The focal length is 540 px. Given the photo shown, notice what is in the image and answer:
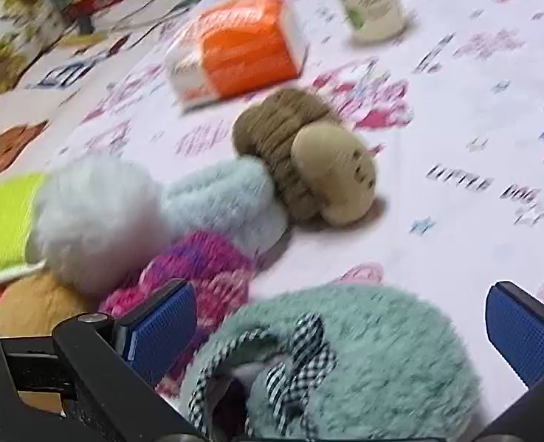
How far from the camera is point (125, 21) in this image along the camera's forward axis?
1.400 metres

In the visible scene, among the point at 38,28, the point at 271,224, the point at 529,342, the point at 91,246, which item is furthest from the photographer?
the point at 38,28

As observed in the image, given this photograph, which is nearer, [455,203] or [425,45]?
[455,203]

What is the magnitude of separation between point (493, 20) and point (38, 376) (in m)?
0.413

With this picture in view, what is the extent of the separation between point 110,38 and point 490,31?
1.142 m

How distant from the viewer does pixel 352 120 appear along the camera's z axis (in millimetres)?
338

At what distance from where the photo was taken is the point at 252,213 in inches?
9.94

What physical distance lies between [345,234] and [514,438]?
0.198 m

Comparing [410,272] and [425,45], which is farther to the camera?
[425,45]

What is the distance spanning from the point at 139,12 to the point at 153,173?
121.5cm

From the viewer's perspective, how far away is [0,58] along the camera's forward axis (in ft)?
4.190

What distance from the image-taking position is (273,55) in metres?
0.431

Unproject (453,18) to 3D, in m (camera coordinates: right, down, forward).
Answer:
(0.150, -0.169, 0.413)

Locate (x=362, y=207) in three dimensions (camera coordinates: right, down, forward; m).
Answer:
(0.043, -0.006, 0.256)

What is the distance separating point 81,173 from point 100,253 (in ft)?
0.114

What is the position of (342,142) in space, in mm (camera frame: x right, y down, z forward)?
(32, -36, 246)

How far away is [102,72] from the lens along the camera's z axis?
105.7cm

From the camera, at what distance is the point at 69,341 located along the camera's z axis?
8.8 cm

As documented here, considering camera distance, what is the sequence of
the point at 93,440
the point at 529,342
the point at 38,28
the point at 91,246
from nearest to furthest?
1. the point at 93,440
2. the point at 529,342
3. the point at 91,246
4. the point at 38,28

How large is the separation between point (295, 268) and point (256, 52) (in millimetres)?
244

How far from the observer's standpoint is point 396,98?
13.37 inches

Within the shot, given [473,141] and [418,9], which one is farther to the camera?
[418,9]

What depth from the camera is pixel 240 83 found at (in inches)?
17.48
